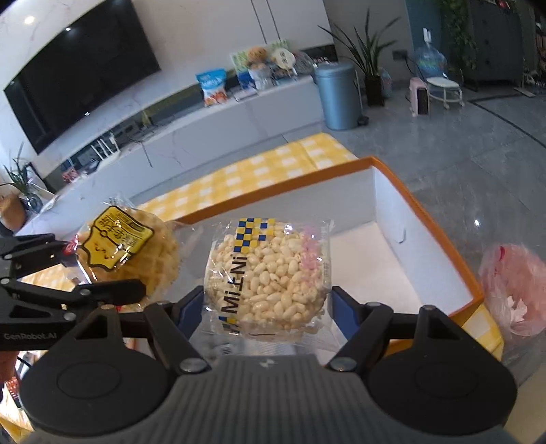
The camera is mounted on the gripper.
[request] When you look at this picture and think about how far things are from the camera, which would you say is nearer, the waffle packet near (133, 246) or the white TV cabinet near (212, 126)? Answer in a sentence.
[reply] Comparing the waffle packet near (133, 246) and the white TV cabinet near (212, 126), the smaller distance from the camera belongs to the waffle packet.
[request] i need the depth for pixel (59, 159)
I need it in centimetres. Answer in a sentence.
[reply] Pixel (59, 159) appears at a camera distance of 149.0 cm.
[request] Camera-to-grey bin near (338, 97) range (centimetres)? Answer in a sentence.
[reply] The grey bin near (338, 97) is at a depth of 129.8 cm.
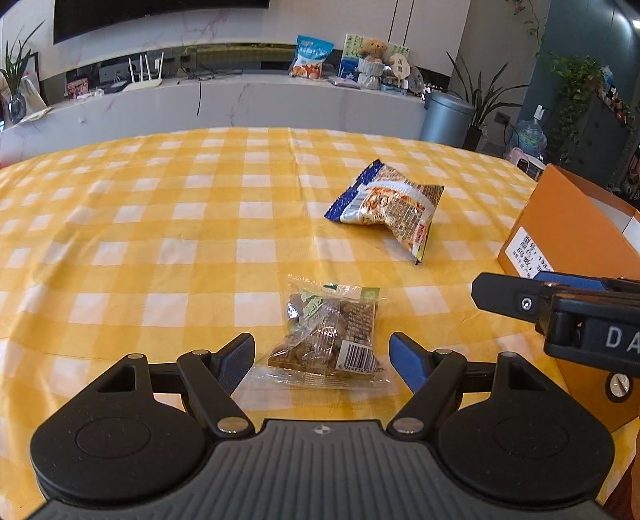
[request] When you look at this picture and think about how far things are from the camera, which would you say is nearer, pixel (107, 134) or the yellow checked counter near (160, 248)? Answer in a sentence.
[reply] Comparing pixel (107, 134) and the yellow checked counter near (160, 248), the smaller distance from the camera belongs to the yellow checked counter near (160, 248).
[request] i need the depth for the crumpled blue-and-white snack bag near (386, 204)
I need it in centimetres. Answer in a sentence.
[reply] The crumpled blue-and-white snack bag near (386, 204) appears at a camera distance of 23.5 cm.
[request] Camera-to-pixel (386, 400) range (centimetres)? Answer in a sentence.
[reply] Pixel (386, 400) is at a depth of 15.6 cm.
